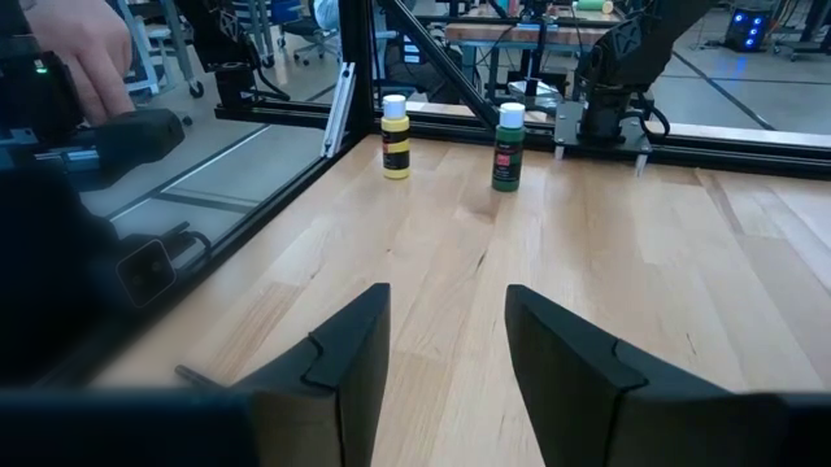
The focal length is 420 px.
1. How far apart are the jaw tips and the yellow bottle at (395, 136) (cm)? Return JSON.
{"value_cm": 42.2}
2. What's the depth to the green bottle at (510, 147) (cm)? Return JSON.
{"value_cm": 47.9}
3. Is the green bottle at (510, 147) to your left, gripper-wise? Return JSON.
{"value": false}
